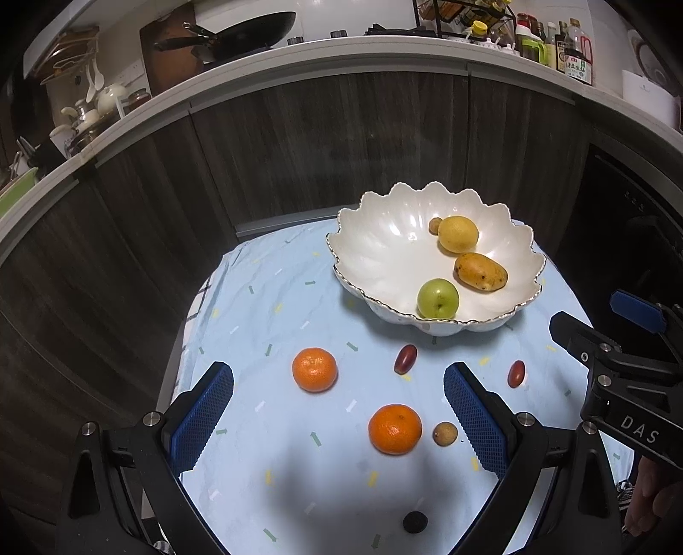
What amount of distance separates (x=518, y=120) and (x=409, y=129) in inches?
11.22

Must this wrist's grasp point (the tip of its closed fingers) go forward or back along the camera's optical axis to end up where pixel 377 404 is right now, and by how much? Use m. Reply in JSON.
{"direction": "forward", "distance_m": 0.111}

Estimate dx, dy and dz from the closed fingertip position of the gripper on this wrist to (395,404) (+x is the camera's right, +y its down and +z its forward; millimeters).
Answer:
(51, 68, 86)

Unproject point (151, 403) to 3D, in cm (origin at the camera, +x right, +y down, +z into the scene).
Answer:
(-59.6, 36.1, 62.5)

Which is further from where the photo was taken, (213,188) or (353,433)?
(213,188)

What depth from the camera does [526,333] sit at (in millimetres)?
257

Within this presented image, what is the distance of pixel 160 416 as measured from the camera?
64 millimetres

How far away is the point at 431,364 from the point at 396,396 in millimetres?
52

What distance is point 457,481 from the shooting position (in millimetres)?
171

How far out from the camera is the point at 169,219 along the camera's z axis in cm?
57.7

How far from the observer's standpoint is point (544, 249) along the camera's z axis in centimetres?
68.9

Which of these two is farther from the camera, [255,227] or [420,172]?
[255,227]

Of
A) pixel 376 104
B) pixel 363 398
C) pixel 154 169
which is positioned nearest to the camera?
pixel 363 398

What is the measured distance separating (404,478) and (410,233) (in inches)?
13.46

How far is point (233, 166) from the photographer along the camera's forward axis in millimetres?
503

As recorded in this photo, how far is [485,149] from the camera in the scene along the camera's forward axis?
479 mm

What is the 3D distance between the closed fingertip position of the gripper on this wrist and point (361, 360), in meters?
0.156

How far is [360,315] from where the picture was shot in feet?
1.050

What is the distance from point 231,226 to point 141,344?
482 mm

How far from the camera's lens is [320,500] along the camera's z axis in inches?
7.05

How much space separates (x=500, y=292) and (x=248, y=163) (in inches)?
21.01

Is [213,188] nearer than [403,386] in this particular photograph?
No

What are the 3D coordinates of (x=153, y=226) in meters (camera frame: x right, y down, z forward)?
(-0.513, -0.178, 0.583)

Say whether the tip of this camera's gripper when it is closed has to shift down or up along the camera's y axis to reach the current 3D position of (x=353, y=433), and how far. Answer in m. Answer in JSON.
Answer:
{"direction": "down", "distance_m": 0.101}

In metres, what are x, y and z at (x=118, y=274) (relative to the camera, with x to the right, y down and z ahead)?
(-0.646, -0.047, 0.574)

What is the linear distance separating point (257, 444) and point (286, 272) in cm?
24.6

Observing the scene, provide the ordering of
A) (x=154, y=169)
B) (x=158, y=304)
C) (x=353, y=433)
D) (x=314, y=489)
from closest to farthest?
(x=314, y=489) < (x=353, y=433) < (x=154, y=169) < (x=158, y=304)
